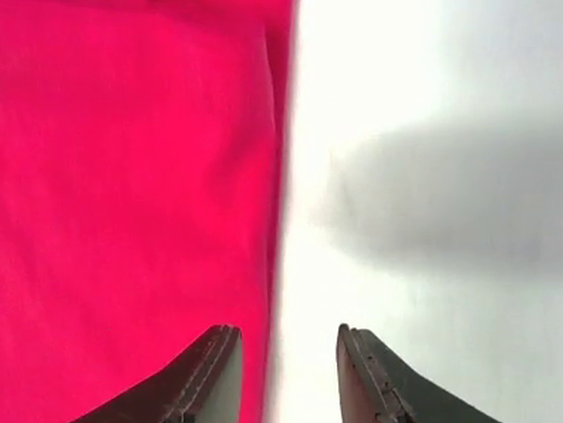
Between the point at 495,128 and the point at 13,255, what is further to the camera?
the point at 13,255

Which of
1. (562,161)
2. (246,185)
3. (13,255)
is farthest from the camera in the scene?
(13,255)

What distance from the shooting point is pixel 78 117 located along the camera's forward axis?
196 mm

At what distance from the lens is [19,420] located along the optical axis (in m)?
0.233

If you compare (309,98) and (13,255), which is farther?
(13,255)

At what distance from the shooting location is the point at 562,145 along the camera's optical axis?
6.40 inches

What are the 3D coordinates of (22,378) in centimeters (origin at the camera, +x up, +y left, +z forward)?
(-7.0, 10.9, 23.0)

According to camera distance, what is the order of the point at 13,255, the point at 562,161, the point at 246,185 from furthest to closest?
the point at 13,255
the point at 246,185
the point at 562,161

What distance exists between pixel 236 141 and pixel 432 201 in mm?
65

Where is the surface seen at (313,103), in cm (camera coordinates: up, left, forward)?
(3.3, -1.0, 17.8)

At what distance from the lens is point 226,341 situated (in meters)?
0.127

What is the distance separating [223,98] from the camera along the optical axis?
17.9 cm

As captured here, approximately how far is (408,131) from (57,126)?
12.0 cm

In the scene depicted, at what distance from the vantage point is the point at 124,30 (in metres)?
0.182

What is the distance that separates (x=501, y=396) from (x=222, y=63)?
0.145m

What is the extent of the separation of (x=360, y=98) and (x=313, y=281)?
0.063 metres

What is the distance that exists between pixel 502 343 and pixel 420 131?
0.076m

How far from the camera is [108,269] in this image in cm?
20.8

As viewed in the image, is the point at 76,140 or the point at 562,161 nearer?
the point at 562,161

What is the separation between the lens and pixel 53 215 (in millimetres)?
208

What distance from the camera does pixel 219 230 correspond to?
192 mm

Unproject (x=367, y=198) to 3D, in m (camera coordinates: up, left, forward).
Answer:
(0.004, -0.028, 0.181)

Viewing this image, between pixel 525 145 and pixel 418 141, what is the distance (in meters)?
0.031
